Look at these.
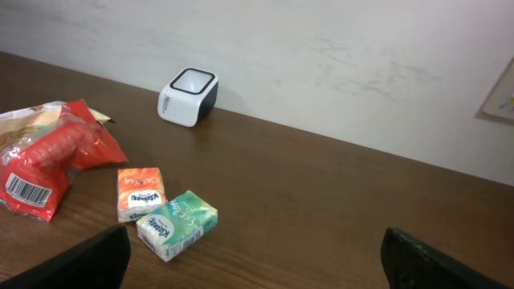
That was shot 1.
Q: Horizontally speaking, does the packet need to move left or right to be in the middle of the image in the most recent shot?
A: right
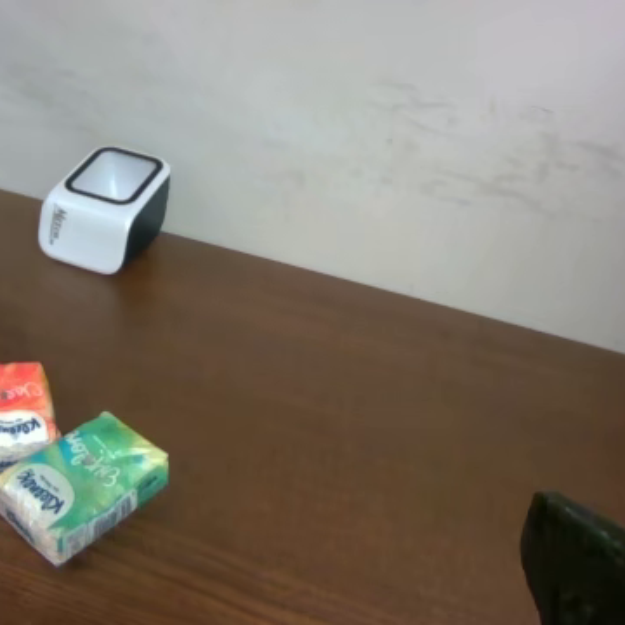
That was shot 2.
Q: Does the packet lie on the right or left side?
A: left
